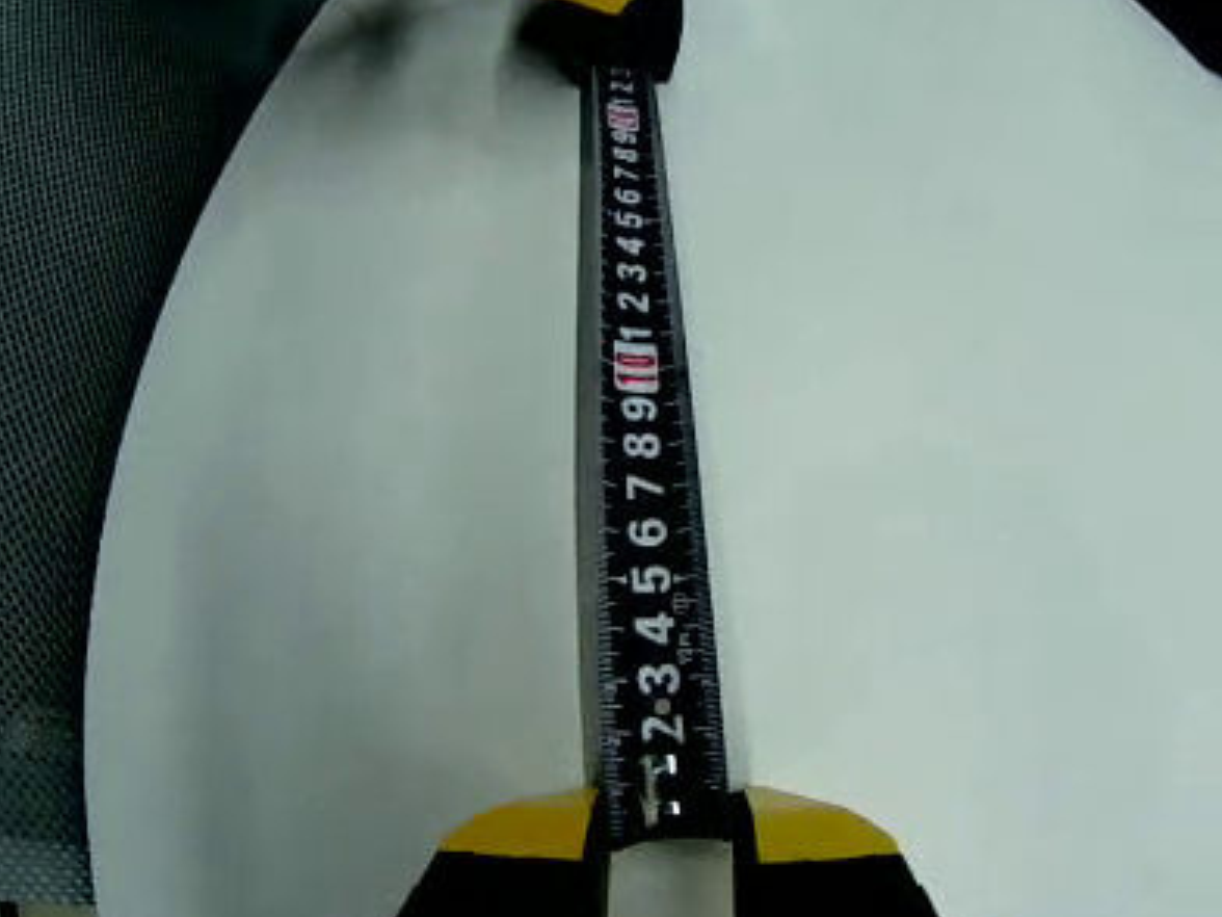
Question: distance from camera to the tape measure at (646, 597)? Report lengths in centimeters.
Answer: 12.8 centimeters

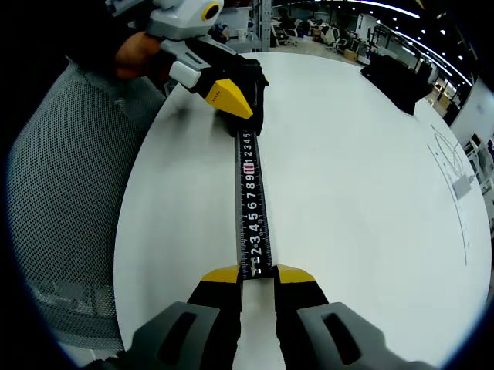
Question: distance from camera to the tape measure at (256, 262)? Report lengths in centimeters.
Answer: 11.5 centimeters

